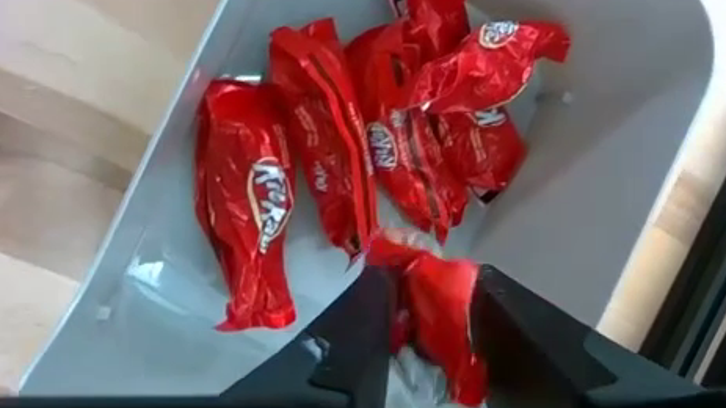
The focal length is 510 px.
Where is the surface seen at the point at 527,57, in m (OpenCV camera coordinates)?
(0.058, -0.051, 0.175)

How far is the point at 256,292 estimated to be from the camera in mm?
176

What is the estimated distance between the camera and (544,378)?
67mm

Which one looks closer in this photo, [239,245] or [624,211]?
[624,211]

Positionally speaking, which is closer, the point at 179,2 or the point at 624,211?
the point at 624,211

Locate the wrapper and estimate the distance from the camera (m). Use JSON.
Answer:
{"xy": [446, 353], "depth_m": 0.095}

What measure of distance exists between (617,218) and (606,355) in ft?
0.348

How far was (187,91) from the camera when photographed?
14.4cm

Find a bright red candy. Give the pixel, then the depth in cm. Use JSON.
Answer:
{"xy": [439, 316], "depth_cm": 9.8}

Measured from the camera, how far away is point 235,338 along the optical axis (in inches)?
7.97

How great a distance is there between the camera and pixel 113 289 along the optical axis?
19.0 cm

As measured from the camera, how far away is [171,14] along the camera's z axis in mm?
184

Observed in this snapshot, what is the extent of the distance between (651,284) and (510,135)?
0.402 ft

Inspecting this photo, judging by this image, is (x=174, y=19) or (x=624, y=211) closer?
(x=624, y=211)

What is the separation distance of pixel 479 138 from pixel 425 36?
0.045 m

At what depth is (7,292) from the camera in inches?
7.20

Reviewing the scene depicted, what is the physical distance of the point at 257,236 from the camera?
17.8 centimetres

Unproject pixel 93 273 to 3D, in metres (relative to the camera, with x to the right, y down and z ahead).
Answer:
(-0.095, 0.025, 0.186)
